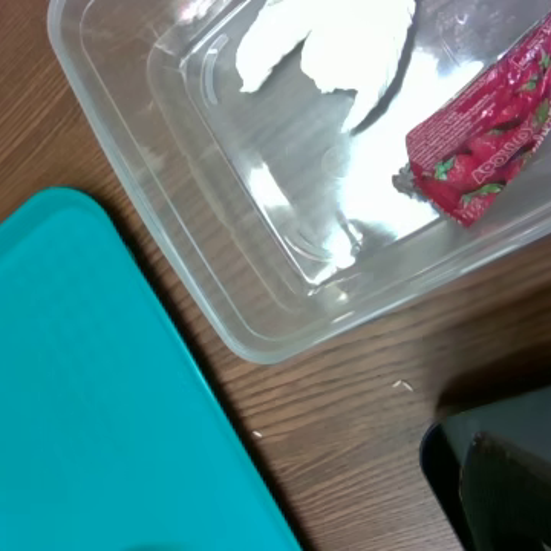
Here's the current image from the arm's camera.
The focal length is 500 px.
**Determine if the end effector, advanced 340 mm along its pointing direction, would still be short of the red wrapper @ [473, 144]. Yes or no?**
no

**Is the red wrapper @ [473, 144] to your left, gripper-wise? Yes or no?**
no

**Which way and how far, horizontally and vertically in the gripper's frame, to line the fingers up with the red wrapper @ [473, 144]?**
109 mm to the right, then 33 mm up

